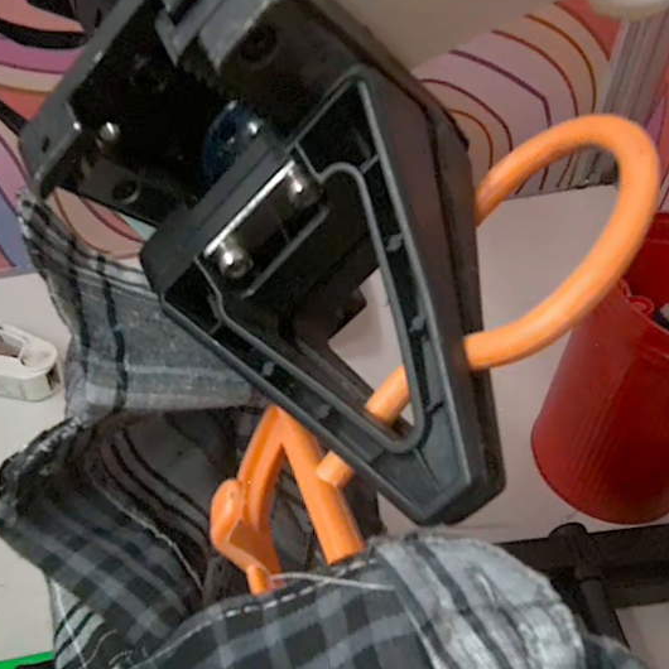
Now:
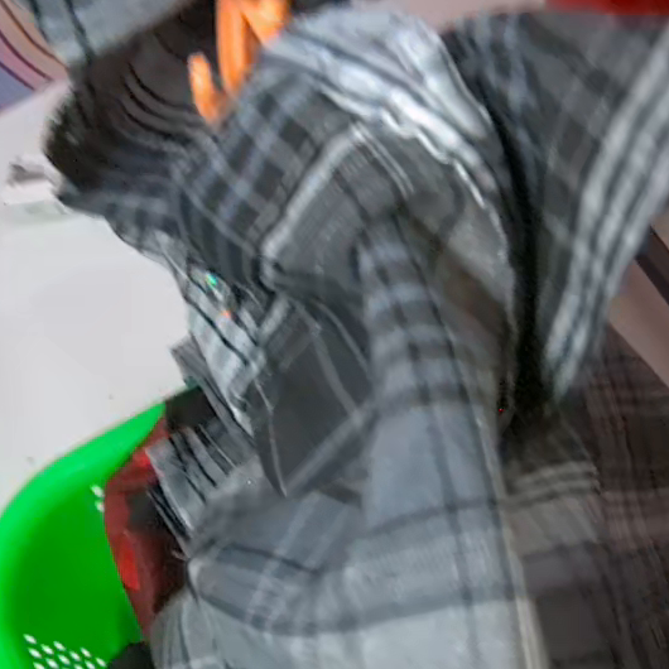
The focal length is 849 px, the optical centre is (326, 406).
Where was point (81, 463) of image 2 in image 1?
out of view
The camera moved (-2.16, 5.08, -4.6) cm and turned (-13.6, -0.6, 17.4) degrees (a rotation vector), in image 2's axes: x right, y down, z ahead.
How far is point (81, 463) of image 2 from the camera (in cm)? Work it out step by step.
In image 1: out of view, so can't triangulate
Depth by eye ≈ 42.4 cm
